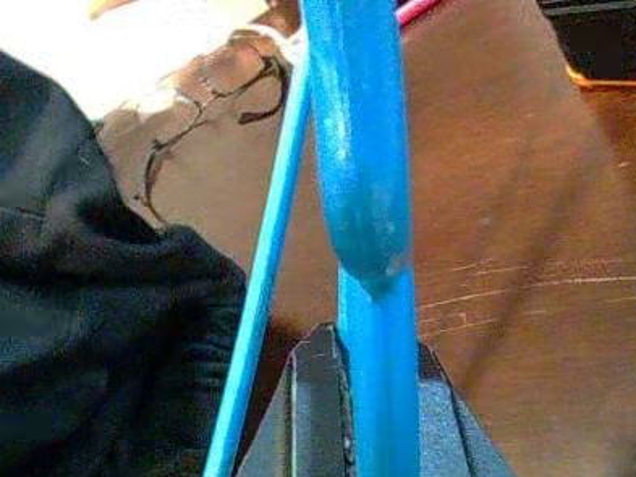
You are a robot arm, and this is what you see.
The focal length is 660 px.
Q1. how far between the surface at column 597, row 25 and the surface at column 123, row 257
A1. 7.4 inches

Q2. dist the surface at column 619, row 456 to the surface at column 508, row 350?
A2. 1.9 inches

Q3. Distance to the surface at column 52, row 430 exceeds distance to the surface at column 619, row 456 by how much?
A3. 2.1 inches

